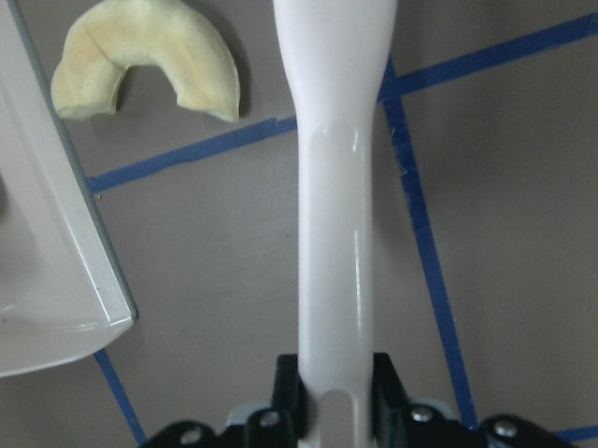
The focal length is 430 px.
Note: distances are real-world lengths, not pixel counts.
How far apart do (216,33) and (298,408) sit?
181mm

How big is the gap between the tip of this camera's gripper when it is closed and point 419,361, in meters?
0.132

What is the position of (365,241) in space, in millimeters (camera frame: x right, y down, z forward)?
(19, 6, 132)

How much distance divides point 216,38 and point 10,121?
0.493 feet

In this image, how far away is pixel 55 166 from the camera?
10.68 inches

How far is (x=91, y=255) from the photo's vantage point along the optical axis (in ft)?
0.940

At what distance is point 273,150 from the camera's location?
0.248m

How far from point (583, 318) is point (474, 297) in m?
0.063

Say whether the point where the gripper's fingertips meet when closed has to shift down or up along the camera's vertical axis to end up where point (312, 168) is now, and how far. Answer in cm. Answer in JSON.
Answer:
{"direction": "up", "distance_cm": 7.6}

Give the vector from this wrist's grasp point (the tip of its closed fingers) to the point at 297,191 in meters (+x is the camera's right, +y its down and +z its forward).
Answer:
(-0.015, -0.077, 0.093)

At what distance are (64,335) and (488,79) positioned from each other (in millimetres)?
313

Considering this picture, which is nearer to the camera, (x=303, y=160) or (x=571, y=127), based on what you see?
(x=303, y=160)

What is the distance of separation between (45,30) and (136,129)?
2.85 inches

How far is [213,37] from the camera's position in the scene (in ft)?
0.703

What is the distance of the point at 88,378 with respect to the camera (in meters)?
0.319

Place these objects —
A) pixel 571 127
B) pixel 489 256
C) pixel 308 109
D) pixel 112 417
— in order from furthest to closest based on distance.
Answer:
1. pixel 112 417
2. pixel 489 256
3. pixel 571 127
4. pixel 308 109

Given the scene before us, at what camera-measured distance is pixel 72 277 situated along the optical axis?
294mm

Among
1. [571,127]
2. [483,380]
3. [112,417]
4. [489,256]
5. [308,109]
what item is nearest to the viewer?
[308,109]

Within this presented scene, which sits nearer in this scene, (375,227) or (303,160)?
(303,160)

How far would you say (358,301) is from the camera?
13.0 centimetres

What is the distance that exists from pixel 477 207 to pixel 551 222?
4.0cm

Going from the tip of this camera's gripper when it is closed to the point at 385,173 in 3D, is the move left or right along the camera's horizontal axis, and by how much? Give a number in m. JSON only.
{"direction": "right", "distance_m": 0.034}

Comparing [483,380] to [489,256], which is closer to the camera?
[489,256]

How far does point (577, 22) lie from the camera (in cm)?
20.7

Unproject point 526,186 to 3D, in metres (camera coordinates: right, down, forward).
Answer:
(0.120, -0.019, 0.232)

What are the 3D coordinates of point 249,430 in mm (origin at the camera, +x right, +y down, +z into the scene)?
(-14, 52, 108)

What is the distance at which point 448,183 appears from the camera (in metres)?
0.238
